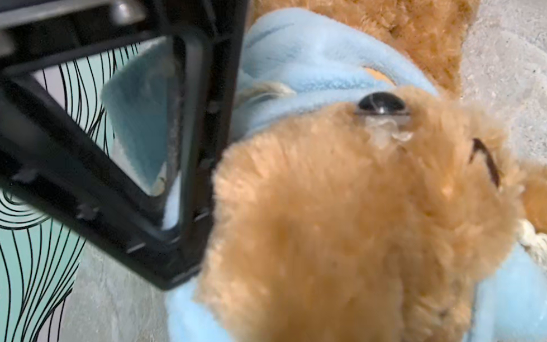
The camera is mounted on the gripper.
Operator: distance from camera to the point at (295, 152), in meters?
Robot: From where the picture was taken, the point at (295, 152) is about 0.083 meters away.
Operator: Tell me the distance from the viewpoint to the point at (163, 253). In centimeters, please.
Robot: The camera sees the point at (163, 253) at a depth of 10.7 centimeters.
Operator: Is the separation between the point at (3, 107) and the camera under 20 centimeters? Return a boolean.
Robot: True
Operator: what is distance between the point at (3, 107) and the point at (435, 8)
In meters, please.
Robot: The direct distance between the point at (3, 107) and the point at (435, 8) works out to 0.210 meters.
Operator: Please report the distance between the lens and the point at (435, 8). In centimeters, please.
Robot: The point at (435, 8) lies at roughly 20.7 centimeters from the camera.
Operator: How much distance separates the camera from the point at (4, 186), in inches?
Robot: The point at (4, 186) lies at roughly 3.2 inches from the camera.
